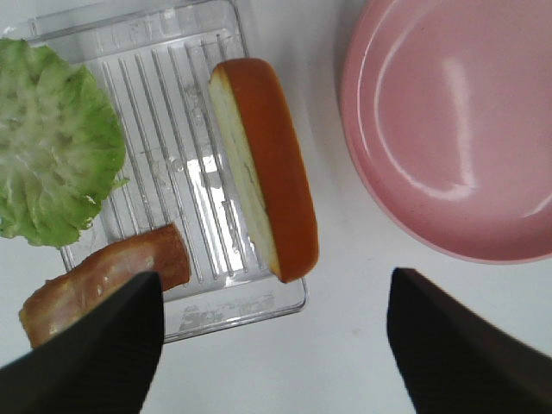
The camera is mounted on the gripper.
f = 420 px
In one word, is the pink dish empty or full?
Empty

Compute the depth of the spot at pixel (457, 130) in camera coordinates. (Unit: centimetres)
approximately 28.8 centimeters

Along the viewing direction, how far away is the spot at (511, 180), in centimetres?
approximately 29.3 centimeters

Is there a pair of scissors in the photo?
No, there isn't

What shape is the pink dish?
Round

